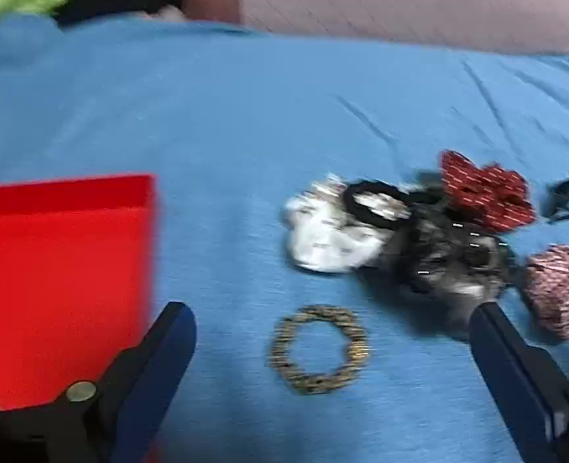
The distance between the lens and point 241,136 is 37.8 centimeters.
The distance separating point 241,136 and point 348,458 is roughly 29.3 centimeters.
The camera depth at point 293,389 is 22.1 centimeters.
The nearer to the camera, of point 294,62 and point 145,280, is point 145,280.
Between point 539,10 and point 175,281, the more distant from the lens is point 539,10.
Along the camera's viewing axis, point 348,458 is 19.2 centimeters out.
